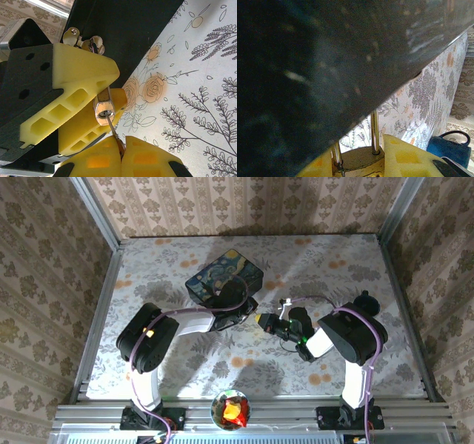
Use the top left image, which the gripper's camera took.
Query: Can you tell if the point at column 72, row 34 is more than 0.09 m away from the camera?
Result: Yes.
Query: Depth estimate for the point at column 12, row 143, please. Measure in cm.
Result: About 7.2 cm.
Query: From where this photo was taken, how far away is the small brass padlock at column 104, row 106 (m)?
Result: The camera is 0.091 m from the small brass padlock at column 104, row 106.
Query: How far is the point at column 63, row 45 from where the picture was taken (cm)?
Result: About 8.8 cm.
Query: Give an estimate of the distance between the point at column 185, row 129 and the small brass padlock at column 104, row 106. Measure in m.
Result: It's about 0.059 m.
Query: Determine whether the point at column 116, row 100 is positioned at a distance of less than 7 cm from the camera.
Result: No.
